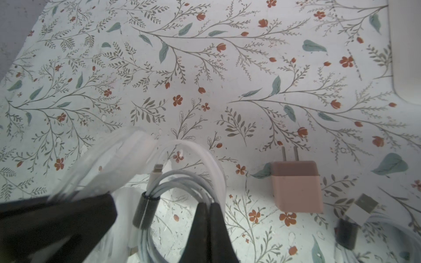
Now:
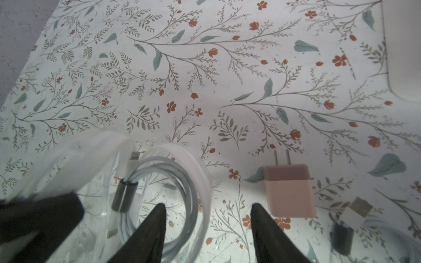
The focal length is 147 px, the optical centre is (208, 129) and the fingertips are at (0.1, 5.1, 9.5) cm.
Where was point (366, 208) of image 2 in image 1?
[371, 204]
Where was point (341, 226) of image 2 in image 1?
[346, 221]
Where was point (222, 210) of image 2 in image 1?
[229, 205]
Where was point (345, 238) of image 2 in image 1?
[350, 233]
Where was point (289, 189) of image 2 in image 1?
[297, 185]
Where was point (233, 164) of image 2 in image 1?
[240, 159]
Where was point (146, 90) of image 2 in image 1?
[151, 83]
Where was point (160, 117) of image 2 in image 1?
[166, 110]
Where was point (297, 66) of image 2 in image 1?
[305, 65]
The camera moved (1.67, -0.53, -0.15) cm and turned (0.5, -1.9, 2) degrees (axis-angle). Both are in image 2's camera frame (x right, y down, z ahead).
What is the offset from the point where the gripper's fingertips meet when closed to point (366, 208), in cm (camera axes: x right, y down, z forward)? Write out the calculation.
Same point in image 1: (371, 204)
Lens distortion: small
Without the rotation = (371, 204) rotated by (-0.5, 1.9, -2) degrees = (386, 203)
Parallax in x = 386 − 366 = 20 px
Pixels from centre = 386 − 208 = 178 px
Depth = (focal length × move right − pixels from centre × move ahead) / parallax = (147 × 1.67 − 178 × (-0.15)) / 20 = (245.49 − (-26.7)) / 20 = 272.19 / 20 = 13.6 cm
Right of the camera ≈ 14.6 cm
Down from the camera ≈ 6.8 cm
Offset = (right, down, depth) − fingertips = (14.6, 6.8, 13.6) − (0.1, 5.1, 9.5) = (14.5, 1.7, 4.1) cm
Between the fingers? no
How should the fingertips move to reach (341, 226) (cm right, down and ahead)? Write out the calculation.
Same point in image 1: (346, 221)
Lens distortion: small
Without the rotation = (346, 221) rotated by (-0.5, 1.9, -2) degrees = (360, 221)
Parallax in x = 360 − 341 = 19 px
Pixels from centre = 360 − 208 = 152 px
Depth = (focal length × move right − pixels from centre × move ahead) / parallax = (147 × 1.67 − 152 × (-0.15)) / 19 = (245.49 − (-22.8)) / 19 = 268.29 / 19 = 14.1 cm
Right of the camera ≈ 12.7 cm
Down from the camera ≈ 8.7 cm
Offset = (right, down, depth) − fingertips = (12.7, 8.7, 14.1) − (0.1, 5.1, 9.5) = (12.6, 3.6, 4.6) cm
Between the fingers? no
